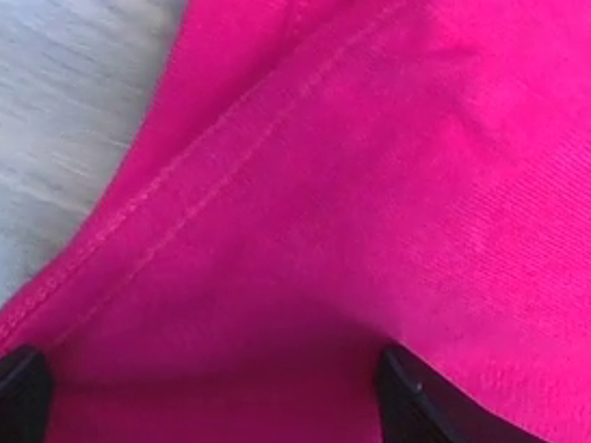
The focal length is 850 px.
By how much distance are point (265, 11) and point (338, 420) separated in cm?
7.4

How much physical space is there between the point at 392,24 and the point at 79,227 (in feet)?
0.21

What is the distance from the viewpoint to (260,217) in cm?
14.5

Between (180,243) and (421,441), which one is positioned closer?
(421,441)

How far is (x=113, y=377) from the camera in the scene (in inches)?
5.92

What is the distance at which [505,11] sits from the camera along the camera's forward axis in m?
0.14

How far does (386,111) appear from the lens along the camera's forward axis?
0.473ft

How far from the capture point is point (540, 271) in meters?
0.15

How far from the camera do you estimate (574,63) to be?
0.480 feet

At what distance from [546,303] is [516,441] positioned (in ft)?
0.20

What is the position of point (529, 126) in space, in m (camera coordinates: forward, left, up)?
(0.148, -0.040, 0.016)

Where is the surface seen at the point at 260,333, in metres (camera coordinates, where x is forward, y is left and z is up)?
(0.150, 0.006, -0.020)

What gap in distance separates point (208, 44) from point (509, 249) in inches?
2.49

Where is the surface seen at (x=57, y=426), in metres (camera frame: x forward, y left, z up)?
(0.151, 0.044, -0.038)

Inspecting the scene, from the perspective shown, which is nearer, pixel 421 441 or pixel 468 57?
pixel 421 441

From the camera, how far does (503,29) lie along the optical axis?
144 millimetres

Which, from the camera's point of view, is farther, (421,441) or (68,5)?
(68,5)

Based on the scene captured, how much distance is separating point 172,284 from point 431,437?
2.20 inches

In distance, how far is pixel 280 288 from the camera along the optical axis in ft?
0.48

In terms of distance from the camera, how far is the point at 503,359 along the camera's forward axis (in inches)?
6.15

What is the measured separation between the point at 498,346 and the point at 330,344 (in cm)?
3.1
